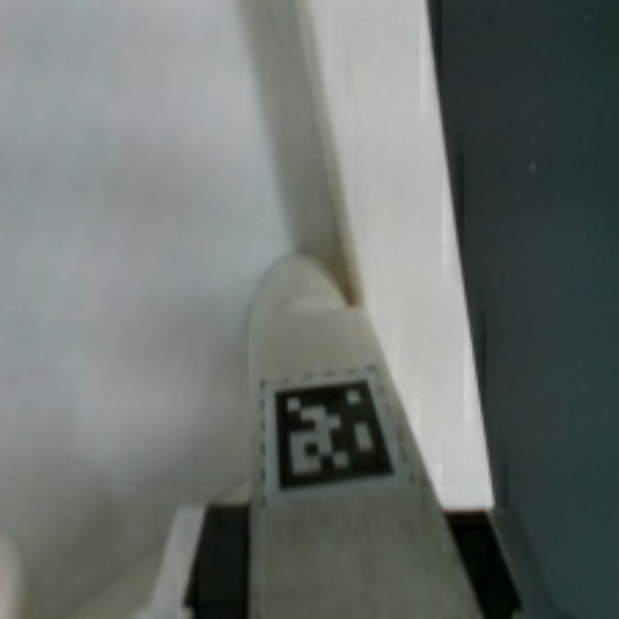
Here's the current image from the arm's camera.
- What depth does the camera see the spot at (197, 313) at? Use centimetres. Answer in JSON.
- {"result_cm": 14.0}
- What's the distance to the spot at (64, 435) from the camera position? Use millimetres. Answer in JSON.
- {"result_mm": 140}
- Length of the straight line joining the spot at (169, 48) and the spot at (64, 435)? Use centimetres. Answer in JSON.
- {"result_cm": 7.7}
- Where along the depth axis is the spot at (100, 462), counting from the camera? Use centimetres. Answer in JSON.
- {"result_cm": 14.4}
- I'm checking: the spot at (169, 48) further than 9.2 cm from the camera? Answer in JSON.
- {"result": true}
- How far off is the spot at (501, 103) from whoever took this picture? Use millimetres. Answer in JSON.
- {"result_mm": 146}
